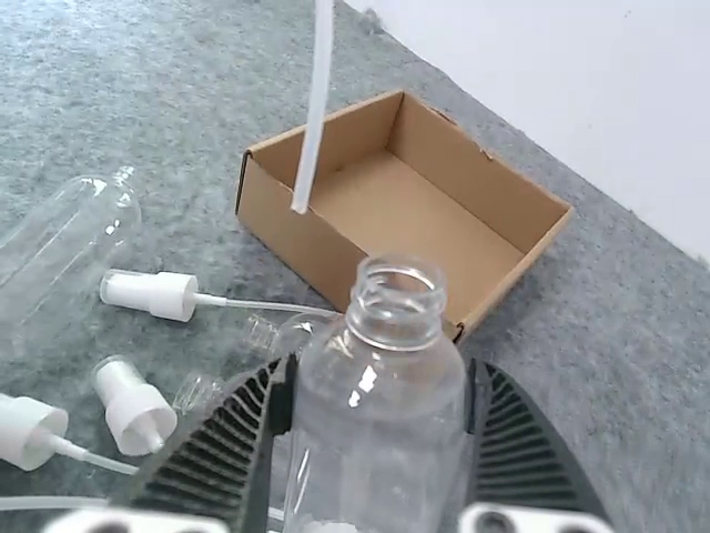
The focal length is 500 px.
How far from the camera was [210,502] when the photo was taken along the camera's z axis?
0.080 m

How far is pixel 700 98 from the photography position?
351mm

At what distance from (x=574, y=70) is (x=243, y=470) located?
40.7 cm

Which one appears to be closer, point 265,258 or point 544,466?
point 544,466

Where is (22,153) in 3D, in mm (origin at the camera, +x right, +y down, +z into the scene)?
(-195, -66, 299)

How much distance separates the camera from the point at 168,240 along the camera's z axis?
286mm

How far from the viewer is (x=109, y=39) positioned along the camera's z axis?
0.385m

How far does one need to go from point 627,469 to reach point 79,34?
458mm

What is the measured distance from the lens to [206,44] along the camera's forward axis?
0.414m

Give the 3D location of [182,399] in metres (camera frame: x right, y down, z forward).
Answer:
(-0.076, 0.060, 0.226)

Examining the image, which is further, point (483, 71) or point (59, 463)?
point (483, 71)

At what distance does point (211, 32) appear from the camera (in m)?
0.427

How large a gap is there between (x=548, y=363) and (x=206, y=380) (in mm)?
186

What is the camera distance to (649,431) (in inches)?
10.78

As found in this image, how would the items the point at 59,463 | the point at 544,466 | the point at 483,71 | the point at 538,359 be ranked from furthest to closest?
the point at 483,71
the point at 538,359
the point at 59,463
the point at 544,466

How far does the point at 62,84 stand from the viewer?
34.2 cm

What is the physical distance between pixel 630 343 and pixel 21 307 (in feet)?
1.100
